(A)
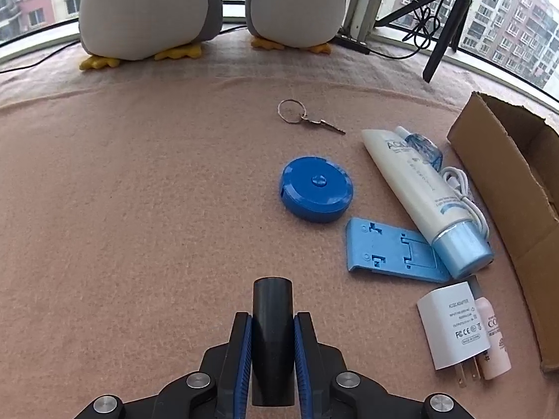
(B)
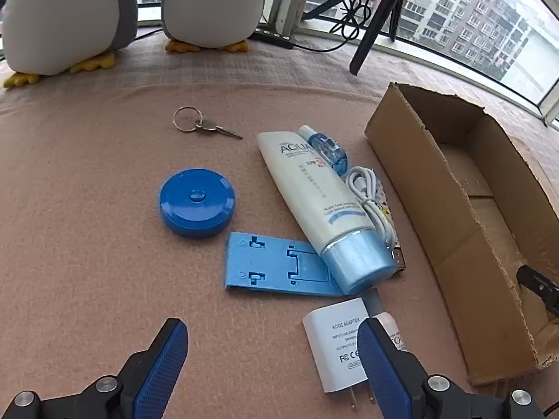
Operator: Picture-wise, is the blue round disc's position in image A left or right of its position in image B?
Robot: right
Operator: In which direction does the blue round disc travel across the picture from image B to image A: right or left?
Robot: right
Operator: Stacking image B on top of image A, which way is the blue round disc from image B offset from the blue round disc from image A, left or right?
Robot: left
